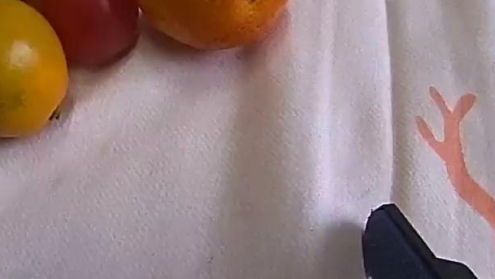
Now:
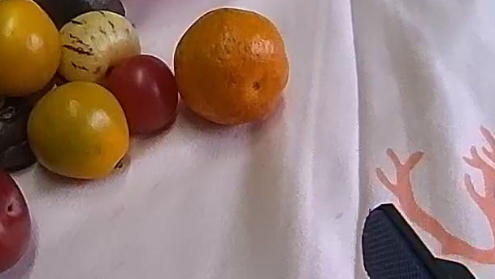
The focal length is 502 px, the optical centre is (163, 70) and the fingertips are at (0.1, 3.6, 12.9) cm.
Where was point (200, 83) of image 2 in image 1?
out of view
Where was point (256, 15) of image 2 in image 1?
out of view
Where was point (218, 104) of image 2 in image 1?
[196, 25]
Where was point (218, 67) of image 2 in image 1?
out of view
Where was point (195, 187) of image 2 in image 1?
[165, 144]
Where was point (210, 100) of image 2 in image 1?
[184, 19]
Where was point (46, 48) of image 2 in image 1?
out of view
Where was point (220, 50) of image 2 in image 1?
out of view
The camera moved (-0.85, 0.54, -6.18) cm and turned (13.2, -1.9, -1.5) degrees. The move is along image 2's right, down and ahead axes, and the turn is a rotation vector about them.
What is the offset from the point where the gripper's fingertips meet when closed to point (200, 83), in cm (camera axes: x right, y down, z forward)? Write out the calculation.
Match in image 1: out of view, so can't triangulate
Depth ≈ 19.3 cm
Right of the camera = (x − centre x) × depth / focal length = (200 − 163) × 19.3 / 502 = 1.4 cm
Down from the camera = (y − centre y) × depth / focal length = (83 − 70) × 19.3 / 502 = 0.5 cm
Offset = (right, down, depth) − fingertips = (1.4, 0.5, 19.3) − (0.1, 3.6, 12.9) = (1.3, -3.1, 6.4) cm
Between the fingers? no
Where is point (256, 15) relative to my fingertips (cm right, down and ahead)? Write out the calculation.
Match in image 1: out of view, so can't triangulate
Depth ≈ 19.8 cm
Right of the camera = (x − centre x) × depth / focal length = (256 − 163) × 19.8 / 502 = 3.7 cm
Down from the camera = (y − centre y) × depth / focal length = (15 − 70) × 19.8 / 502 = -2.2 cm
Offset = (right, down, depth) − fingertips = (3.7, -2.2, 19.8) − (0.1, 3.6, 12.9) = (3.6, -5.8, 6.9) cm
Between the fingers? no
